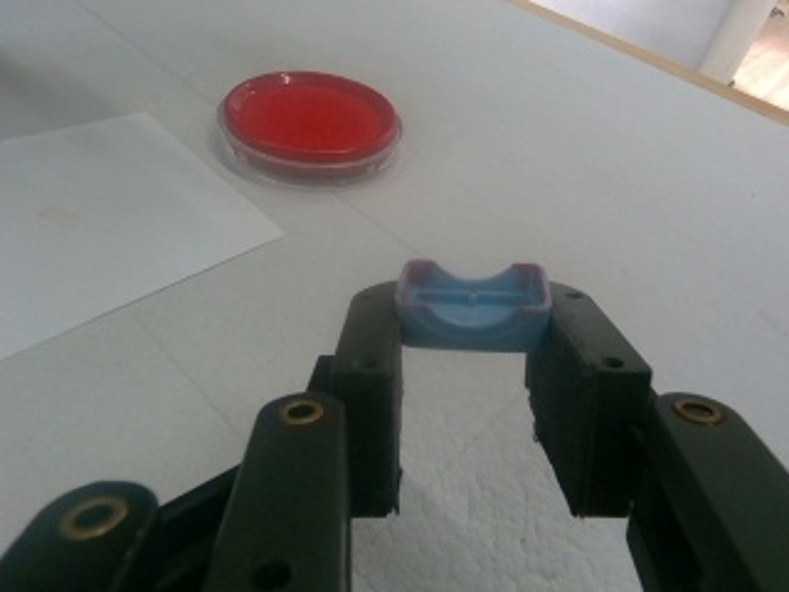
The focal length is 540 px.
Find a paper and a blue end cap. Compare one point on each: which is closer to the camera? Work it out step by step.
Paper: pixel (60, 220), depth ~ 18.4 cm
Blue end cap: pixel (486, 314), depth ~ 8.2 cm
Depths: 8.2 < 18.4
Closer to the camera: blue end cap
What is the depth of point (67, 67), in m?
0.26
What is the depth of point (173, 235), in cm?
18.8
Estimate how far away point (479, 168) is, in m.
0.25
